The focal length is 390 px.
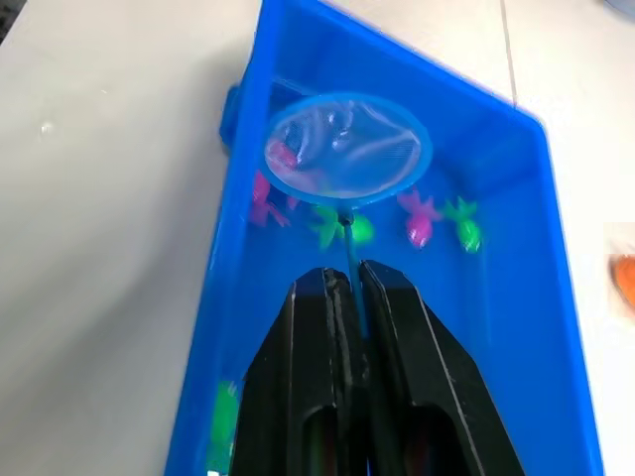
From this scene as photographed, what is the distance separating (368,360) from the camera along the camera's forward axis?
68 mm

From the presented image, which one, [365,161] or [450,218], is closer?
[365,161]

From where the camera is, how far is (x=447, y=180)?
26.6 centimetres

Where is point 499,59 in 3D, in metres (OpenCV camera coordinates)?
(0.187, -0.181, 0.392)

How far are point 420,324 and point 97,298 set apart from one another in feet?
0.486

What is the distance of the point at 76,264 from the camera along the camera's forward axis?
0.164m

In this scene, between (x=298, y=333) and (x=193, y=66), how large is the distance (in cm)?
21.1

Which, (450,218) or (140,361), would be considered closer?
(140,361)

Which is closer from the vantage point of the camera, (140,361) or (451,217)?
(140,361)

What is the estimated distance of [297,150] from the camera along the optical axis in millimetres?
169

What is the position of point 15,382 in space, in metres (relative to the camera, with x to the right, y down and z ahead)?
(-0.113, 0.055, 0.143)

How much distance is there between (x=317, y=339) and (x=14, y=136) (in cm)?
18.9

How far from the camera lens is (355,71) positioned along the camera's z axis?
0.213 metres

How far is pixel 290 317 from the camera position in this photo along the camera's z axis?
69 millimetres

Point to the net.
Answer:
(348, 148)

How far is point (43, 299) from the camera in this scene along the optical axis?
0.156m

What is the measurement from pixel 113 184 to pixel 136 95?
0.057m

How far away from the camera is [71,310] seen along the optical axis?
0.158m
